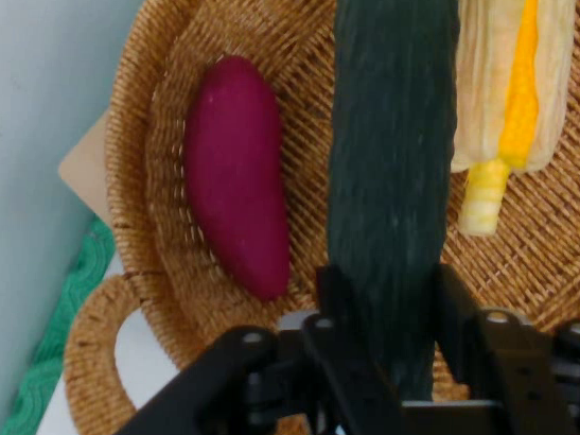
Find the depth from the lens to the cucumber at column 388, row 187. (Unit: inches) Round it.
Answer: Close to 7 in.
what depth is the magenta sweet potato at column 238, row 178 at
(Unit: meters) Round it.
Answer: Somewhere near 0.29 m.
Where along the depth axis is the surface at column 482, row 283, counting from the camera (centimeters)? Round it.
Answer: 31 cm from the camera.
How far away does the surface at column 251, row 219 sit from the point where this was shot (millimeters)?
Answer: Depth: 296 mm.
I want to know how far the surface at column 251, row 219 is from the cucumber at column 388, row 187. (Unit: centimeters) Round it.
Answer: I get 13 cm.
